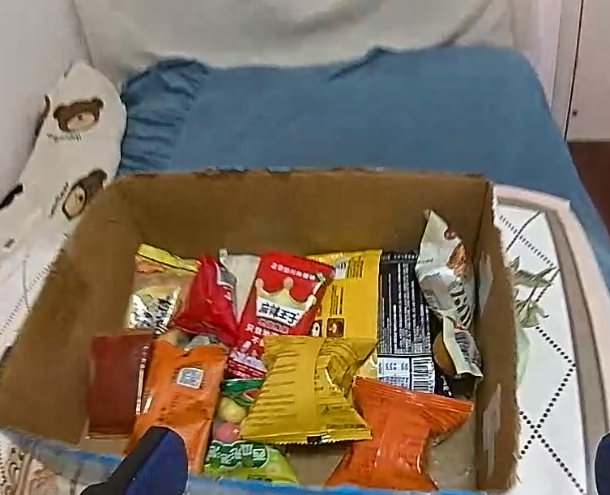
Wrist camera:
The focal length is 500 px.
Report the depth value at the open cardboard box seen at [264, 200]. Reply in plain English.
Looks like 0.43 m.

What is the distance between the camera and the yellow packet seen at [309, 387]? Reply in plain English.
Its depth is about 0.31 m.

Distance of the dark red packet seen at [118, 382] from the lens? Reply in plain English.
The dark red packet seen at [118, 382] sits about 0.38 m away.

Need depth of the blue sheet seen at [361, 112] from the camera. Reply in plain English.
The depth is 1.29 m.

